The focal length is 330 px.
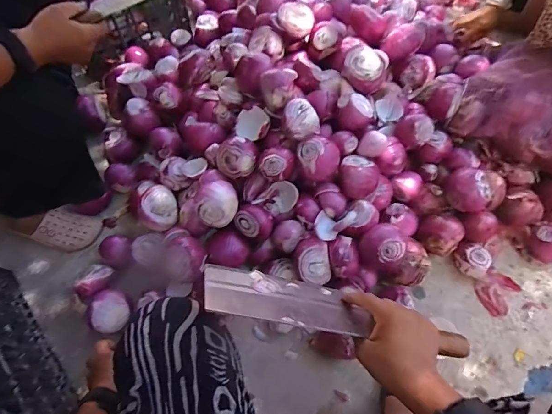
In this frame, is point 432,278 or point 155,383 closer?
point 155,383

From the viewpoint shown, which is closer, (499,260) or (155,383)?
(155,383)

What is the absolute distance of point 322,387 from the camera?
2.158 ft

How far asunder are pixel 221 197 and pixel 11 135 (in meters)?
0.497

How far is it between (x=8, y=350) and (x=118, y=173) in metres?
0.477

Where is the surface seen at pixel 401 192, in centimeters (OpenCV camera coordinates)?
(30.1, -3.4, 78.4)

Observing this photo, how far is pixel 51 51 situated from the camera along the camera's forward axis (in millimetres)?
521

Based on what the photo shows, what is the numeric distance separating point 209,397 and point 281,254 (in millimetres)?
434

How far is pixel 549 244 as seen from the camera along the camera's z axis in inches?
28.67

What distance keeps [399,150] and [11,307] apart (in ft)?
2.930

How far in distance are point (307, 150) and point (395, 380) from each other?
47.1cm

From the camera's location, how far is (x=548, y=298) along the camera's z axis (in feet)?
2.423

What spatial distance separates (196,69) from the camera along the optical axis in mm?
830

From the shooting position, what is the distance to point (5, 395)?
1.607 ft

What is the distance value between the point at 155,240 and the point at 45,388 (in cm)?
32.0

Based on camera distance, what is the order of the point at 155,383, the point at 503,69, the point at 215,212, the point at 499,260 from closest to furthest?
the point at 155,383 → the point at 215,212 → the point at 499,260 → the point at 503,69

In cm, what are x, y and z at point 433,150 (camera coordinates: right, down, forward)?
(37.3, -13.3, 77.4)

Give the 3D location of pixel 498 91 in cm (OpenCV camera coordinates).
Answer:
(53.3, -27.5, 78.9)

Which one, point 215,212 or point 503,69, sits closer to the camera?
point 215,212

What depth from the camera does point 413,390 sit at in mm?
299

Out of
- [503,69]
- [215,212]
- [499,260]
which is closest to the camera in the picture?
[215,212]

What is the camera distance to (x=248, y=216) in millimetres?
685

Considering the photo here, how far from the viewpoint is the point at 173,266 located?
661 mm
